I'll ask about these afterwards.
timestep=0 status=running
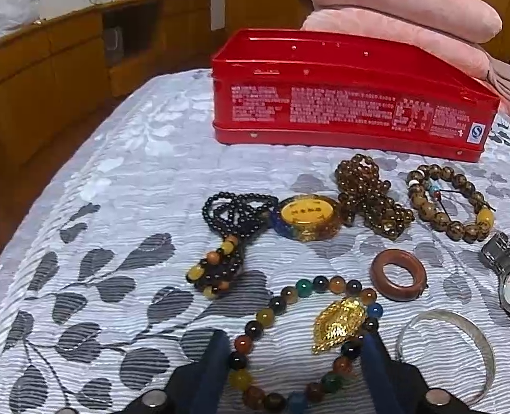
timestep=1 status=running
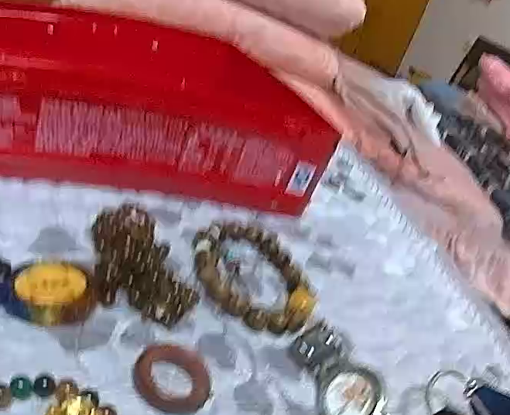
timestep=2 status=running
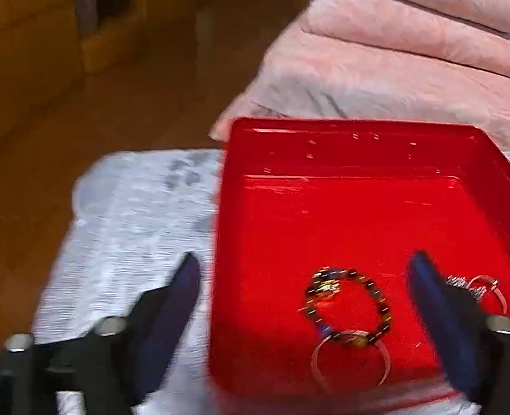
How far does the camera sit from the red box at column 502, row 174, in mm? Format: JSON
{"answer_mm": 256}
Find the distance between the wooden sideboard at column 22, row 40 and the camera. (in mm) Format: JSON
{"answer_mm": 1093}
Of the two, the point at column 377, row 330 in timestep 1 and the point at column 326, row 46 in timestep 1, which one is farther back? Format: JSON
{"answer": "point at column 326, row 46 in timestep 1"}
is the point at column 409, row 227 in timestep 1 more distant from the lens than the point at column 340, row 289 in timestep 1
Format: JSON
{"answer": true}
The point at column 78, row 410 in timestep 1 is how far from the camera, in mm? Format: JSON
{"answer_mm": 132}
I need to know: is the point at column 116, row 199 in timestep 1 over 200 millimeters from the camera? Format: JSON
{"answer": true}
